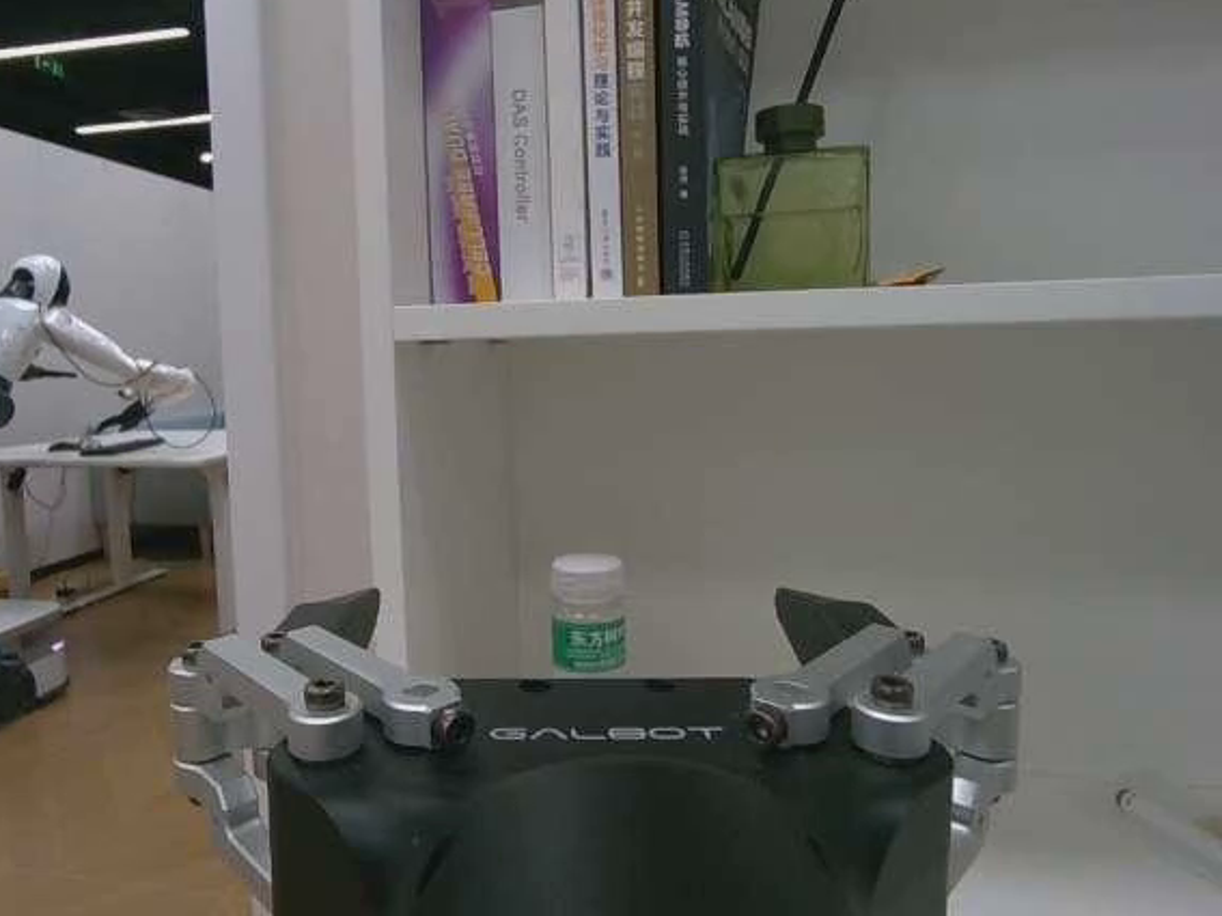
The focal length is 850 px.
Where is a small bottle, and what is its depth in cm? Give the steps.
Location: (587, 580)
Edges: (554, 614), (623, 614)
Span in the image = 623 - 554 = 69 px
Real span ≈ 3.7 cm
Distance = focal length × real span / span in the image = 850 × 3.7 / 69 = 45.6 cm
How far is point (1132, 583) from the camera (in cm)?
58.2
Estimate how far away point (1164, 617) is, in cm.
57.9
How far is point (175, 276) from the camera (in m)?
4.920
